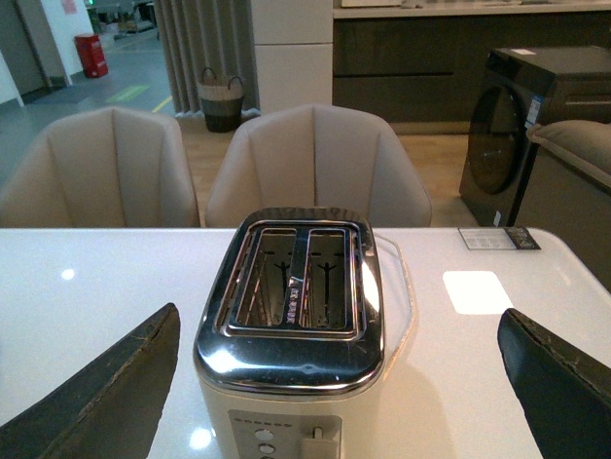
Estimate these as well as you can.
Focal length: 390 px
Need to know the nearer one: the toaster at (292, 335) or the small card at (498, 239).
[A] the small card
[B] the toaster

B

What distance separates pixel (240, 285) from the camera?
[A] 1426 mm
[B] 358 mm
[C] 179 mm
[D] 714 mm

B

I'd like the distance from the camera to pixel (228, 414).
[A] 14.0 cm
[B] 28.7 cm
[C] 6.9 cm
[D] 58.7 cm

B

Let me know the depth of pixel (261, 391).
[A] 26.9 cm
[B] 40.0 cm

A

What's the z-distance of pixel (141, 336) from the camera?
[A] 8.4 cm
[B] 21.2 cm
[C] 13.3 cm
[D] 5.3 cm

A

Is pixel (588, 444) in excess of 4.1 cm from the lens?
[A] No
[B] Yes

B

